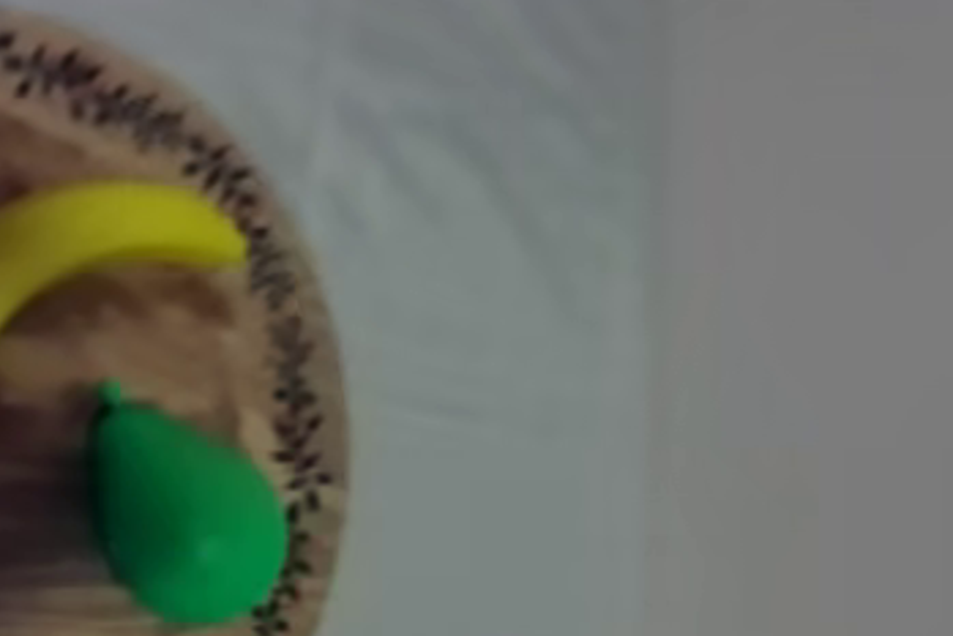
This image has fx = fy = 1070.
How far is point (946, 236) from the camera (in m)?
0.48
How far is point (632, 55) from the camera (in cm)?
56.8
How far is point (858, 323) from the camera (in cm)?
50.8
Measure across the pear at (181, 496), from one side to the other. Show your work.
Actual span: about 5.8 cm
Edge pixels: (135, 597), (209, 438)
Span in pixels = sqrt((209 - 135)^2 + (597 - 438)^2) = 175 px
